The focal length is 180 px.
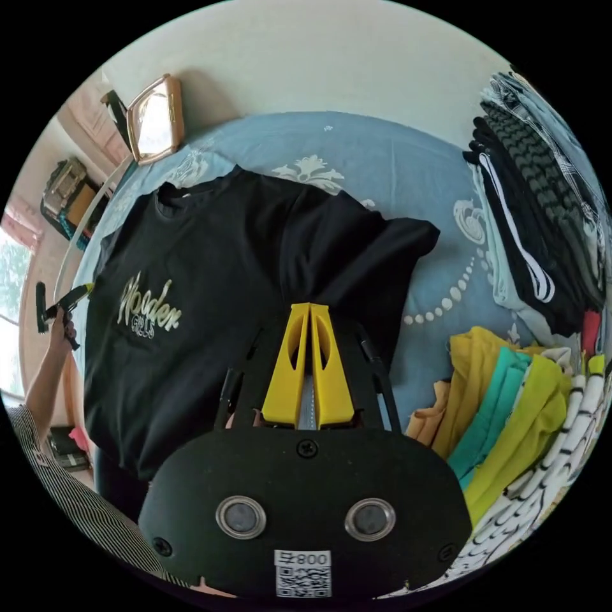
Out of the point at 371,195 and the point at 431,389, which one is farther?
the point at 371,195

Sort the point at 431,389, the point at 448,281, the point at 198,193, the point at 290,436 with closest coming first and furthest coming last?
the point at 290,436, the point at 431,389, the point at 448,281, the point at 198,193

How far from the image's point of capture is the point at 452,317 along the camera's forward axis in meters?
0.22

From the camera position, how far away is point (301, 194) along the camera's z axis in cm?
27.3

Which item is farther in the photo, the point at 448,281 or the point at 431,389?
the point at 448,281

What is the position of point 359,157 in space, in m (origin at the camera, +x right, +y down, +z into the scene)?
(0.110, -0.338, 0.301)

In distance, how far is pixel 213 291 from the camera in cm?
26.2

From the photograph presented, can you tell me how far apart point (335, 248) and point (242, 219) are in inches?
7.20

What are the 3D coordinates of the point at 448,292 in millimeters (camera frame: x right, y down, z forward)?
(213, -27, 225)

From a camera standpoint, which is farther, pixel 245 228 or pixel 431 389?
pixel 245 228

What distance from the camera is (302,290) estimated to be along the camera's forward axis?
23.2cm

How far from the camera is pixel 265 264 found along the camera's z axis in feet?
0.84

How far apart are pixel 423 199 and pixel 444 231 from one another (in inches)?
3.06

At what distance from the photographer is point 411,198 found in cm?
26.7

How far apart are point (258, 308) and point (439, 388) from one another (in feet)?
0.86

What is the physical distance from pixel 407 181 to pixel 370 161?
92mm

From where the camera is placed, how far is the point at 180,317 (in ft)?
0.86

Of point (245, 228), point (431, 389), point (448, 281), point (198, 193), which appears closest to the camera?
point (431, 389)

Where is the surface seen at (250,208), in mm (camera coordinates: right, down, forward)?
(-107, -185, 283)

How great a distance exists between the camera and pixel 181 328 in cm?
25.6

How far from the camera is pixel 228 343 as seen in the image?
0.786ft

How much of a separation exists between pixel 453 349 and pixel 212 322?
1.110ft

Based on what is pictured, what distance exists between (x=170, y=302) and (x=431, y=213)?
0.51 meters
